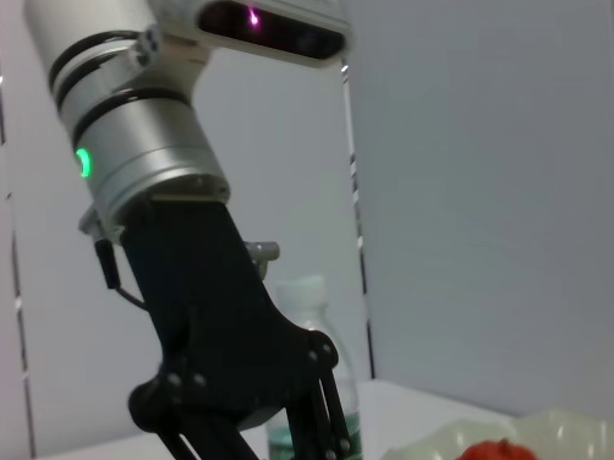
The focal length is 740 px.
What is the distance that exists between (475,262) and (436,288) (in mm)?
74

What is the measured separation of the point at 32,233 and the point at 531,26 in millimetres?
541

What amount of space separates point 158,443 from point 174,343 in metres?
0.532

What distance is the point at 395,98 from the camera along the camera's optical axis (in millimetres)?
866

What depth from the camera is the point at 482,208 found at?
0.750m

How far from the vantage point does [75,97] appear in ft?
1.056

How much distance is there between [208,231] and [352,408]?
0.671 feet

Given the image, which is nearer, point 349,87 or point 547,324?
point 547,324

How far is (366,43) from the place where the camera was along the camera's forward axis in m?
0.911

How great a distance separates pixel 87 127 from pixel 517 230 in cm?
49.3

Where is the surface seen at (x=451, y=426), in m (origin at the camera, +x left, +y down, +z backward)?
(-0.104, 0.140, -0.532)

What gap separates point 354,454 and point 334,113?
1.865 ft

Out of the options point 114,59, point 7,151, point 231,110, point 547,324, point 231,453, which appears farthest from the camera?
point 231,110

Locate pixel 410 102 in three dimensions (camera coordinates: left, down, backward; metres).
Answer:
(-0.118, -0.147, -0.842)

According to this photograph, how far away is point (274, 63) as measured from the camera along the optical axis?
0.912 metres

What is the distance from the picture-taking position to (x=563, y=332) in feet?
2.198

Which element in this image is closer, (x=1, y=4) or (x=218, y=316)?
(x=218, y=316)

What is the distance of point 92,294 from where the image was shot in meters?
0.815

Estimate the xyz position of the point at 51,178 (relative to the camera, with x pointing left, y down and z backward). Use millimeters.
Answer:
(271, -56, -799)

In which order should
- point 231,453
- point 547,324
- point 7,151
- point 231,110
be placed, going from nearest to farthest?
point 231,453 → point 547,324 → point 7,151 → point 231,110

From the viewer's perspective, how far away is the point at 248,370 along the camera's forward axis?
28.2cm

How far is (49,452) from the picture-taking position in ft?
2.599

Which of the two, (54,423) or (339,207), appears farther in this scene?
(339,207)
